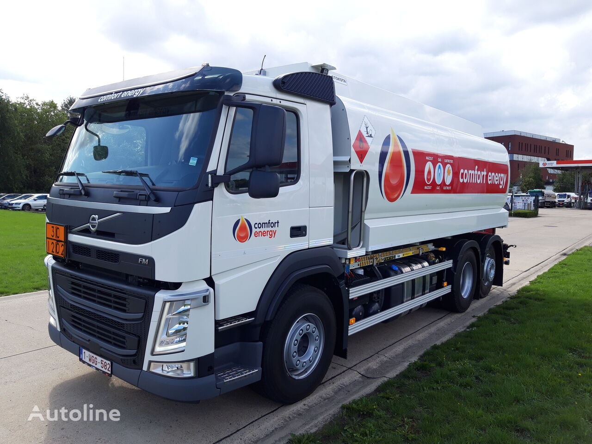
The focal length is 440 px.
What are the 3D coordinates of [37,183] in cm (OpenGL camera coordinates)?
(-3197, 471, -5462)

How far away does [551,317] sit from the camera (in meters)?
6.80

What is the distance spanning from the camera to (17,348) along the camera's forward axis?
5.26 m

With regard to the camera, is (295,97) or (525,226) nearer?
(295,97)

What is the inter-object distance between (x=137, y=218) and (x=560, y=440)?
12.0ft

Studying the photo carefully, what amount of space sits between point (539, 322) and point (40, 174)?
60.5 metres

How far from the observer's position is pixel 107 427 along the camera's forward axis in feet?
12.0

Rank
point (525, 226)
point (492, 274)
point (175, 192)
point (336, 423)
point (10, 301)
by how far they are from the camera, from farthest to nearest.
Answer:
1. point (525, 226)
2. point (492, 274)
3. point (10, 301)
4. point (336, 423)
5. point (175, 192)

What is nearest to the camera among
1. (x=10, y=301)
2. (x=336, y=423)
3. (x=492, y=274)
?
(x=336, y=423)

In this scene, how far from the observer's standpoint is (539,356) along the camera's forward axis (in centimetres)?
518

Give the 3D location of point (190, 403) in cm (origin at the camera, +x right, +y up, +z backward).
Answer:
(-85, -146, -355)

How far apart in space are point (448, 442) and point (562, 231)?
2257 cm

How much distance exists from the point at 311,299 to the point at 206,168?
161cm

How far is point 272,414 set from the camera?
3949mm

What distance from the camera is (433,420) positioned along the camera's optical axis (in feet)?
12.4

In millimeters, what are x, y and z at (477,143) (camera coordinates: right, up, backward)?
(3143, 1361, -7676)

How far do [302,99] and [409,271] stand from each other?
9.92 ft

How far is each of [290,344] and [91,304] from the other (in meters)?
1.72

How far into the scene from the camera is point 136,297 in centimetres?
324

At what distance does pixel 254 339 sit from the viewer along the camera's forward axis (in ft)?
12.0

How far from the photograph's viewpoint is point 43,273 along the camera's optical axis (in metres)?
9.33

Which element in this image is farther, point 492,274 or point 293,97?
point 492,274

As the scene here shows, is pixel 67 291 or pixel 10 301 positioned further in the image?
pixel 10 301
